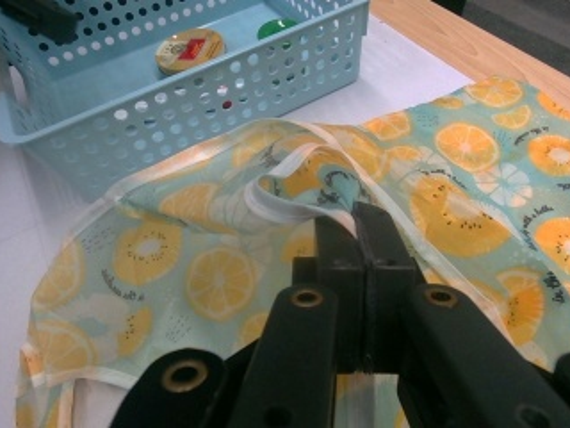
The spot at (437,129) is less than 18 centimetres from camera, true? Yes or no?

No.

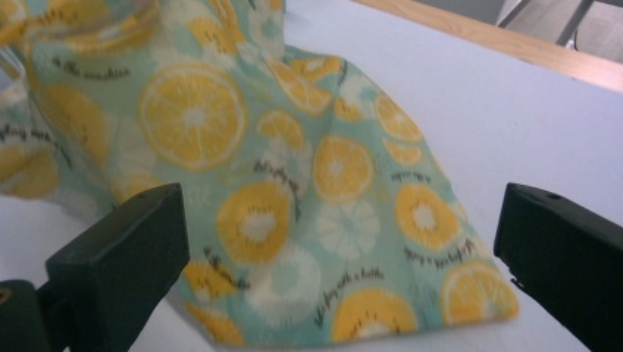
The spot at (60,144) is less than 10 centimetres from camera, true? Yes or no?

No.

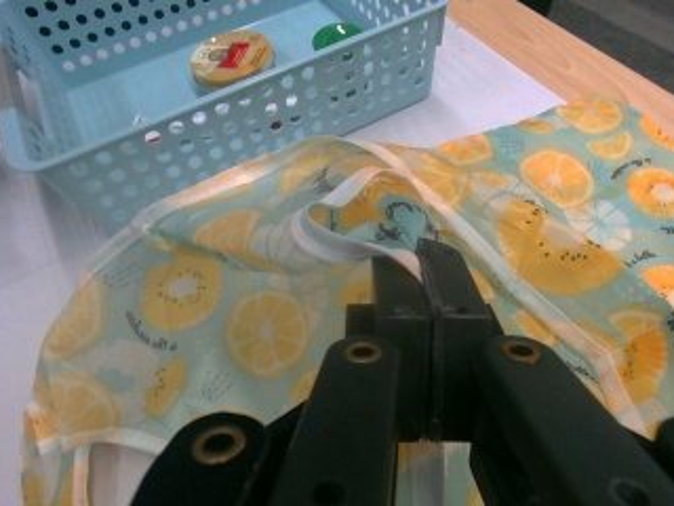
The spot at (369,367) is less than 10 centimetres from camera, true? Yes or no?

Yes.

